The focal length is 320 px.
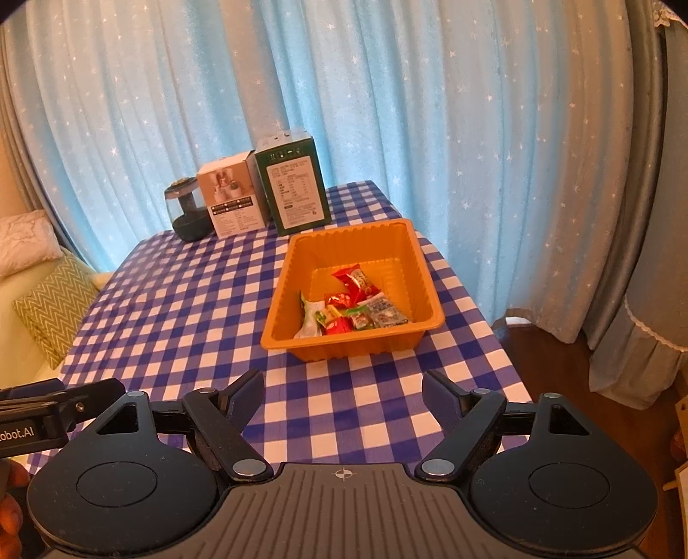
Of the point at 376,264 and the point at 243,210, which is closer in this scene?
the point at 376,264

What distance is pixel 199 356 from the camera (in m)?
0.467

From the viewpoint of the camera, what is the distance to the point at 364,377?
1.274 ft

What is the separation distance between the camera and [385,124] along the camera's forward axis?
2.830ft

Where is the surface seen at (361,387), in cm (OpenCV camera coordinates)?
(2.3, 10.8, 37.7)

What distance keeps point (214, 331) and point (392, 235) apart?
346 millimetres

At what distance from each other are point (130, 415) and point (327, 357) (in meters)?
0.347

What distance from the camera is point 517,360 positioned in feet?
3.957

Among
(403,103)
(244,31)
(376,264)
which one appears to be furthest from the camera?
(403,103)

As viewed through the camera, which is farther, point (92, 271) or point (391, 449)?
point (92, 271)

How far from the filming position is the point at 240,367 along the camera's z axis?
437mm

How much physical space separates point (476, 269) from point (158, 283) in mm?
1005

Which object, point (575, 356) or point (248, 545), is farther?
point (575, 356)

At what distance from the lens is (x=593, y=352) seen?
1109 millimetres

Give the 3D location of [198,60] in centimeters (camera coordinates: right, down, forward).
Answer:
(-45.2, -74.2, 73.4)

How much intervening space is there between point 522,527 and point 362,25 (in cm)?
100.3

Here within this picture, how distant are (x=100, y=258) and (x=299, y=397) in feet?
5.152

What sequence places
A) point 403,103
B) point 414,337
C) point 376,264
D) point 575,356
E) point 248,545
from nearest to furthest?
1. point 248,545
2. point 414,337
3. point 376,264
4. point 403,103
5. point 575,356

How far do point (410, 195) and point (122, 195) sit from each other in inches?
44.66

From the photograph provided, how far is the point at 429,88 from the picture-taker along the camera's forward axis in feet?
2.443

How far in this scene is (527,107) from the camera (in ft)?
2.381

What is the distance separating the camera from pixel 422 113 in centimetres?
80.1

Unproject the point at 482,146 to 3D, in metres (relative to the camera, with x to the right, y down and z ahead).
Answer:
(0.412, -0.444, 0.811)
